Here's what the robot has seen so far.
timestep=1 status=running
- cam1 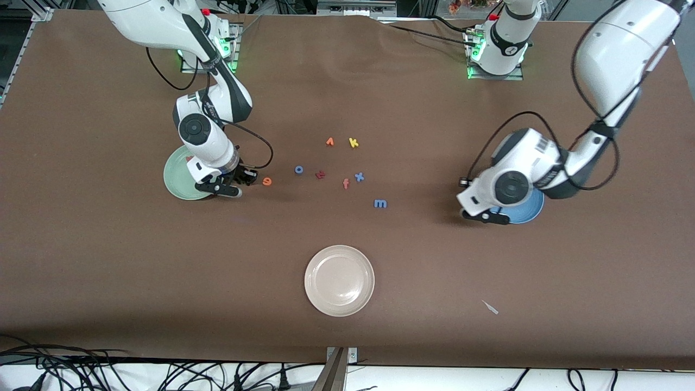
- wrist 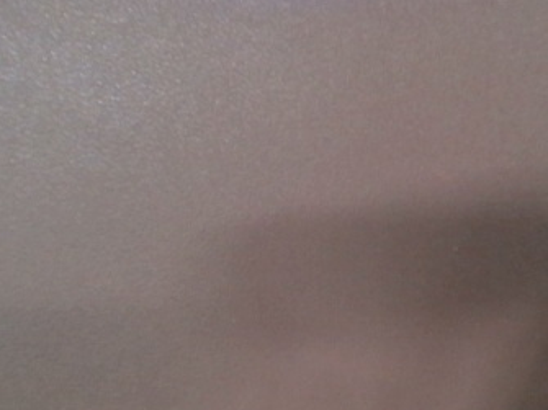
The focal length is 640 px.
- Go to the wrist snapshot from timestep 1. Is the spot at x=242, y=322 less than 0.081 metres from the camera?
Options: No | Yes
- No
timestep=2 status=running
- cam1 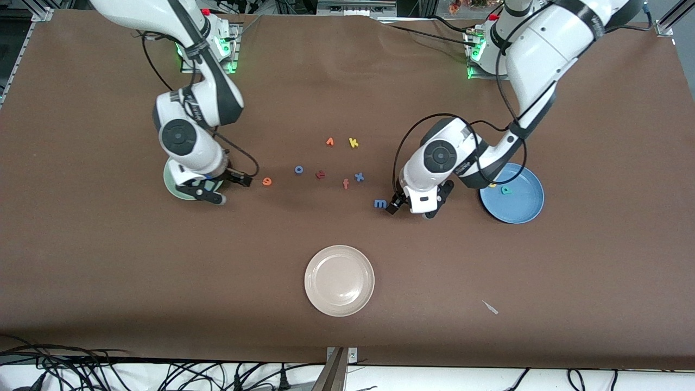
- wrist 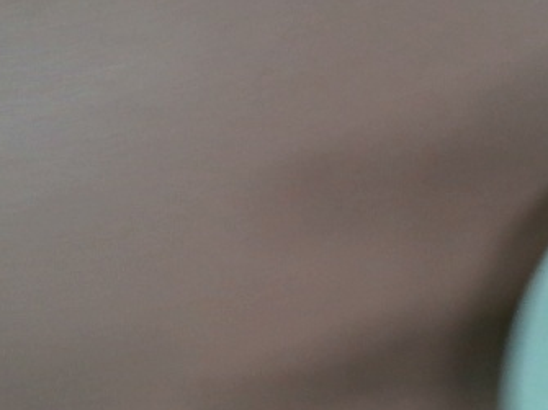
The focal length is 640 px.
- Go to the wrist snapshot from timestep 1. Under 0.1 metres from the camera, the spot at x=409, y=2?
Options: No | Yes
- No
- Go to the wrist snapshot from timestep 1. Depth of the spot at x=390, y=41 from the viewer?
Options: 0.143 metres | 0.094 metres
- 0.143 metres
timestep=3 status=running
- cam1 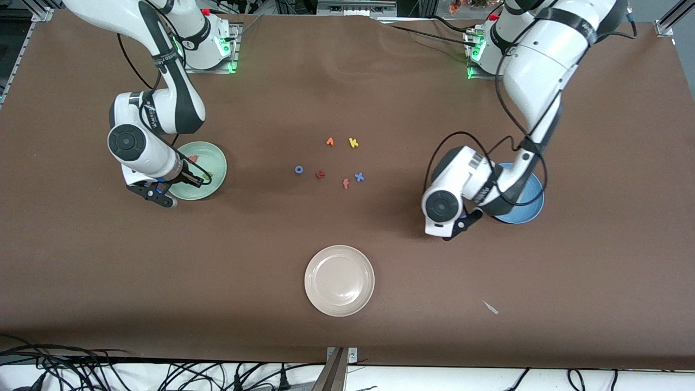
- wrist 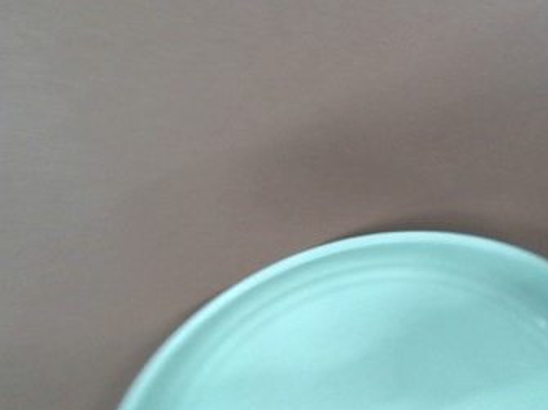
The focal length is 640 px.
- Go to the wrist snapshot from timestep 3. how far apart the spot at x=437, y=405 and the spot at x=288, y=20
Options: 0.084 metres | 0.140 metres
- 0.140 metres
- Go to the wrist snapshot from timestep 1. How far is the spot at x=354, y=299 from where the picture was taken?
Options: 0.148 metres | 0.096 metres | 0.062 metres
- 0.148 metres
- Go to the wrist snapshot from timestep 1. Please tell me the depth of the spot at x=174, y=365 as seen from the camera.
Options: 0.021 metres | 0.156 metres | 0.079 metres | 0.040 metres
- 0.156 metres
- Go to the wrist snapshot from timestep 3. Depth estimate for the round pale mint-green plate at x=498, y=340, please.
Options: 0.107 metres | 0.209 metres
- 0.209 metres
